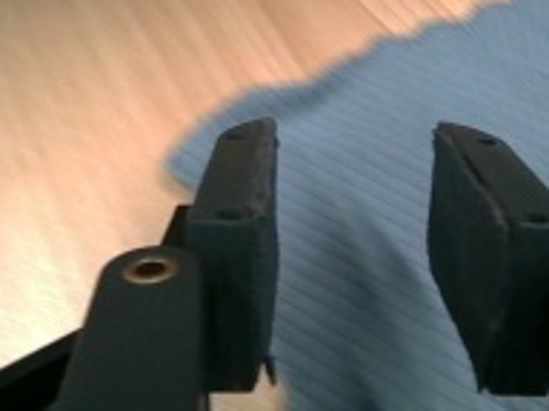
1. What's the z-distance of the spot at pixel <95, 178> from the camera?
A) 61.6 cm
B) 28.7 cm
C) 13.3 cm
C
2. Which is nearer to the camera, would you say: the spot at pixel <210, 24> or the spot at pixel <438, 372>?
A) the spot at pixel <438, 372>
B) the spot at pixel <210, 24>
A
3. What is the distance between the camera and the spot at pixel <101, 132>?
A) 26.9 cm
B) 3.6 cm
C) 13.8 cm
D) 7.1 cm
C
4. How far away from the viewer does the spot at pixel <547, 161> sit?
A) 12.8 cm
B) 7.8 cm
A
5. Please tell me the depth of the spot at pixel <335, 352> as seen from the camera.
A) 11.5 cm
B) 6.8 cm
A
6. Compute the depth of the spot at pixel <281, 87> in camera coordinates.
A) 14.0 cm
B) 6.8 cm
A
